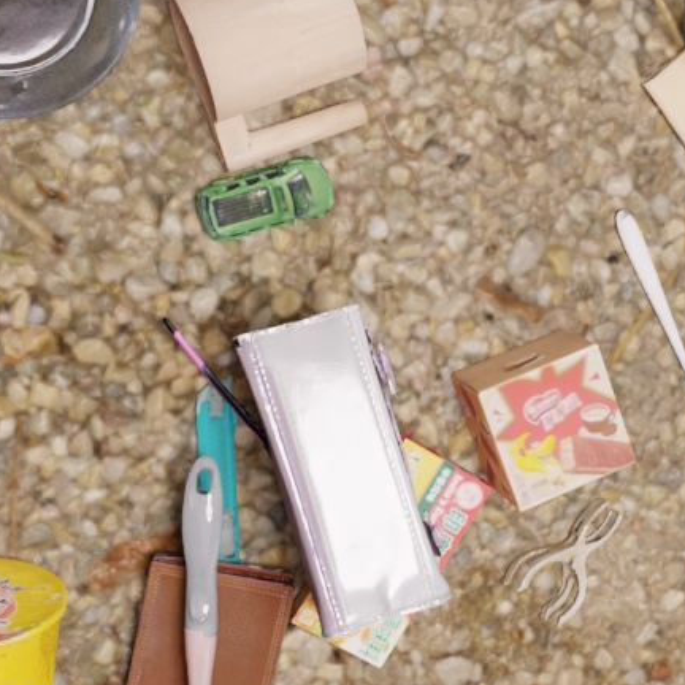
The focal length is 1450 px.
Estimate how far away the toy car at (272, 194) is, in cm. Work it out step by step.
Edges: (198, 216), (331, 182)
Physical size ~ 9.2 cm
Apparent size = sqrt((331 - 198)**2 + (216 - 182)**2) = 137 px
Distance from the camera = focal length * physical size / apparent size = 1450 * 9.2 / 137 = 97.4 cm
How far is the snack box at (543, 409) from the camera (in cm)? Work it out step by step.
Edges: (516, 347), (573, 491)
Physical size ~ 11.0 cm
Apparent size = sqrt((573 - 516)**2 + (491 - 347)**2) = 155 px
Distance from the camera = focal length * physical size / apparent size = 1450 * 11.0 / 155 = 102.9 cm
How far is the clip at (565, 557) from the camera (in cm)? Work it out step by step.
Edges: (622, 517), (540, 612)
Physical size ~ 9.4 cm
Apparent size = sqrt((622 - 540)**2 + (612 - 517)**2) = 125 px
Distance from the camera = focal length * physical size / apparent size = 1450 * 9.4 / 125 = 109.0 cm
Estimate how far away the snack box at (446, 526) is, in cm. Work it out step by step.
Edges: (450, 462), (335, 647)
Physical size ~ 15.8 cm
Apparent size = sqrt((450 - 335)**2 + (647 - 462)**2) = 218 px
Distance from the camera = focal length * physical size / apparent size = 1450 * 15.8 / 218 = 105.1 cm
